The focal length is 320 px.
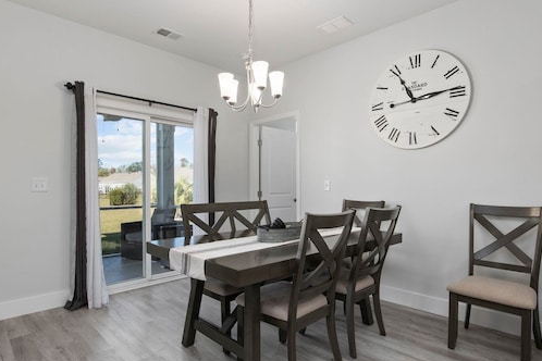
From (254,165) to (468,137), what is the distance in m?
2.61

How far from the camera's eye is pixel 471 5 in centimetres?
279

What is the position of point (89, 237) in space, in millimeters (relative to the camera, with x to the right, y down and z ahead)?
(-1722, 543, 2954)

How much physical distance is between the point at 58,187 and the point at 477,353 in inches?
142

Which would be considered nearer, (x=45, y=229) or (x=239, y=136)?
(x=45, y=229)

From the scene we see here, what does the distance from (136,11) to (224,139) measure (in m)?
1.84

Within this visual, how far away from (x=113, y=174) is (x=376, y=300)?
2.79 meters

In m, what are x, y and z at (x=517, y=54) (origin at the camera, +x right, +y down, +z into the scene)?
(1.86, -0.95, 2.58)

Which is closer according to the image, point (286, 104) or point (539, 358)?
point (539, 358)

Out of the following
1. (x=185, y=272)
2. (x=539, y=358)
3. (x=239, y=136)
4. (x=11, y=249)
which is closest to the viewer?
(x=185, y=272)

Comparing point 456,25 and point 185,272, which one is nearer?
point 185,272

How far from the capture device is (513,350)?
88.5 inches

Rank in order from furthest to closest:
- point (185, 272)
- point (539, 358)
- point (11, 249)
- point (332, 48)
point (332, 48) → point (11, 249) → point (539, 358) → point (185, 272)

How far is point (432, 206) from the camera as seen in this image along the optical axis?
9.75 ft

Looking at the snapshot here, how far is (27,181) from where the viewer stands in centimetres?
275

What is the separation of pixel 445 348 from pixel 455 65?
7.32 feet

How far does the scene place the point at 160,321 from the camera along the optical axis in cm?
260

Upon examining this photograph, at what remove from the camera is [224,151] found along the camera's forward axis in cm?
431

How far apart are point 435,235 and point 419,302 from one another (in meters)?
0.65

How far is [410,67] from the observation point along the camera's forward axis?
311cm

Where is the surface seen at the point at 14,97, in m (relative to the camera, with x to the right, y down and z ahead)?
(-2.23, -0.72, 2.70)

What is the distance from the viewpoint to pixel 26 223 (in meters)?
2.74

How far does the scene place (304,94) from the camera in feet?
13.1
